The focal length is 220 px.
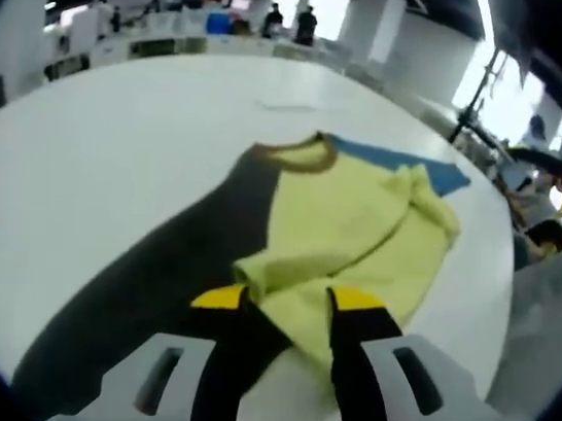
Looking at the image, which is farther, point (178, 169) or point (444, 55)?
point (444, 55)

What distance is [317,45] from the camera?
2.23 metres

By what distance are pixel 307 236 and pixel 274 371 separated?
120mm

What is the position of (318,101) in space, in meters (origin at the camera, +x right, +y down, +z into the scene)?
(0.094, -0.272, 0.495)

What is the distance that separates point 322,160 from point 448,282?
23.4 cm

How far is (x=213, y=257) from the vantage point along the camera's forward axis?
160 millimetres

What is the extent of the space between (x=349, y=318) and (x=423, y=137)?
71.2 cm

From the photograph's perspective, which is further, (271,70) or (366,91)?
(366,91)

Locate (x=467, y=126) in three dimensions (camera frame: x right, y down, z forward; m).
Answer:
(0.842, -0.362, 0.660)

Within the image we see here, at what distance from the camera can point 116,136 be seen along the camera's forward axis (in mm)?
230

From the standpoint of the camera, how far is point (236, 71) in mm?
548

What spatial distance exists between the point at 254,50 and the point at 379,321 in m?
2.51

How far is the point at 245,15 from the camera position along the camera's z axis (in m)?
3.37

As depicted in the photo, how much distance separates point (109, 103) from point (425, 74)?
5123mm

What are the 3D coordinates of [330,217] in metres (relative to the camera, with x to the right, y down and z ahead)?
(0.051, 0.008, 0.221)

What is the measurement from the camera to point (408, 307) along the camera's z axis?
0.17 meters

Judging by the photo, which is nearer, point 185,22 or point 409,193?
point 409,193

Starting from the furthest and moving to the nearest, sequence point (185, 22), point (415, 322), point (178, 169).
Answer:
point (185, 22)
point (178, 169)
point (415, 322)

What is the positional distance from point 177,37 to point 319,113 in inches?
80.65

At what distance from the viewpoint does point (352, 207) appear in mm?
241

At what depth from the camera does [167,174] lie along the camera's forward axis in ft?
0.69

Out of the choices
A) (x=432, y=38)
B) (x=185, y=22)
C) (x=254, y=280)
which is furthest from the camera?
(x=432, y=38)

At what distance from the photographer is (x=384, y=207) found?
0.820 ft
